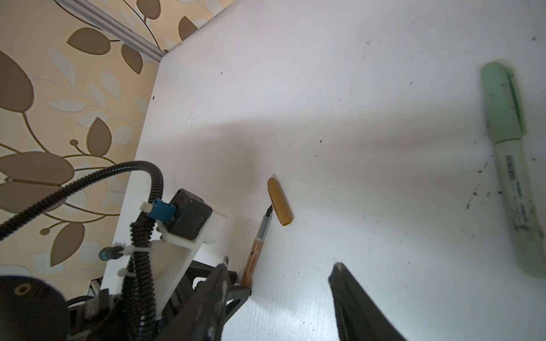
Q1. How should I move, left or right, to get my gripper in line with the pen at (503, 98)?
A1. right

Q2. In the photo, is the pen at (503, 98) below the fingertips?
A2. no

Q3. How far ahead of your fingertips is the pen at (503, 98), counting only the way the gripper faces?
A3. 7.9 centimeters

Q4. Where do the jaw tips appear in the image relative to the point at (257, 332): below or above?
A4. above

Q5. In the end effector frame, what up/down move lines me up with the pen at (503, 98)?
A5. 6.6 centimeters up

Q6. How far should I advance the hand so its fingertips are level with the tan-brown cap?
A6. 12.5 centimeters

